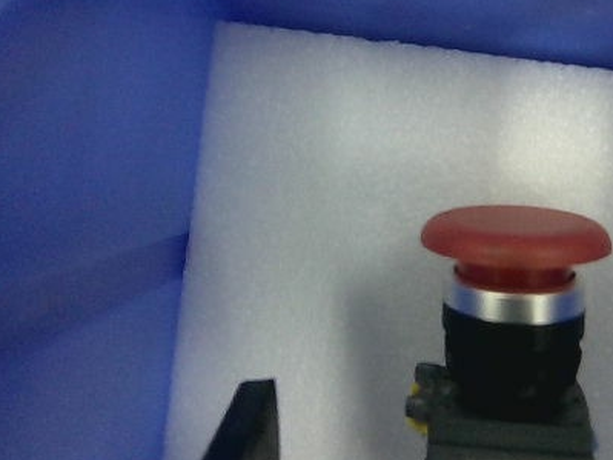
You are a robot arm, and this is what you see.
Say whether the red button seen at (506, 248) is less than 3 cm from the pincer tips.
Answer: no
